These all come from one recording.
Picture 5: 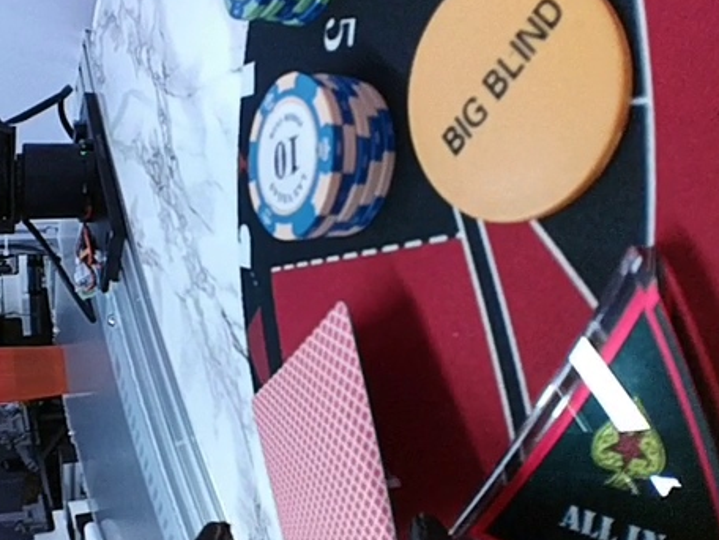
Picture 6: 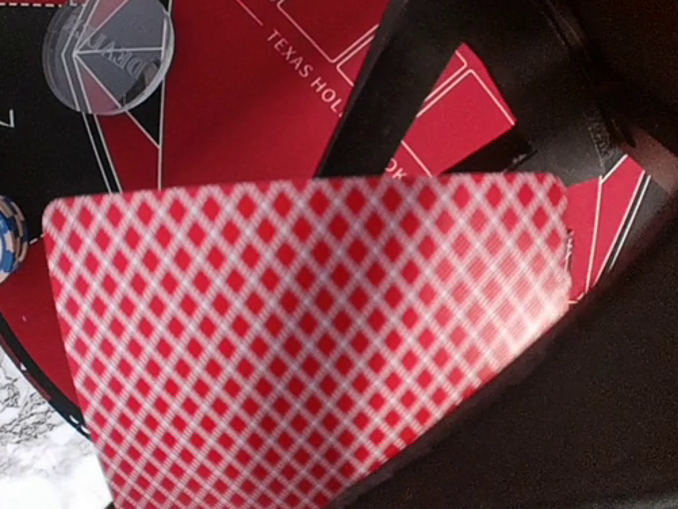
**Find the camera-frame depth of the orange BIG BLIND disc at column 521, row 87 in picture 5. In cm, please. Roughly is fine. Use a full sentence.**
In camera coordinates, the orange BIG BLIND disc at column 521, row 87 in picture 5 has a depth of 9 cm.

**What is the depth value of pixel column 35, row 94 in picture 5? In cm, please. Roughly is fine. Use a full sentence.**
Pixel column 35, row 94 in picture 5 is at a depth of 53 cm.

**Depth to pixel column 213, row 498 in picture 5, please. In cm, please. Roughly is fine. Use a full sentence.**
Measured from the camera, pixel column 213, row 498 in picture 5 is 23 cm away.

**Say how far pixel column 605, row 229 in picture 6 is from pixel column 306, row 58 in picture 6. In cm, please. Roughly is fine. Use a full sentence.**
The real-world distance between pixel column 605, row 229 in picture 6 and pixel column 306, row 58 in picture 6 is approximately 16 cm.

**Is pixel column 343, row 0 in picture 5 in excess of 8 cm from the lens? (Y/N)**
Y

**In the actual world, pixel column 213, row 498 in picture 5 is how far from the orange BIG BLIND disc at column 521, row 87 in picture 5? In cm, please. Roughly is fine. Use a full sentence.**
The estimated distance from the orange BIG BLIND disc at column 521, row 87 in picture 5 to pixel column 213, row 498 in picture 5 is 22 cm.

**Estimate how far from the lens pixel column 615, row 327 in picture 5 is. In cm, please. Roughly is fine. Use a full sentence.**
Relative to the camera, pixel column 615, row 327 in picture 5 sits at a depth of 7 cm.

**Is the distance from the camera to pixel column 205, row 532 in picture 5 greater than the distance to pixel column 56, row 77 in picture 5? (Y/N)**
N

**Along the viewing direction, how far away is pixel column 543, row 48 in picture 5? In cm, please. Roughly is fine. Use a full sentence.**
From the look of it, pixel column 543, row 48 in picture 5 is 8 cm from the camera.

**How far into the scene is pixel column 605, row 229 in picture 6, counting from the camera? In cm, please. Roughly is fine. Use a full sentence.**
Pixel column 605, row 229 in picture 6 appears at a camera distance of 20 cm.

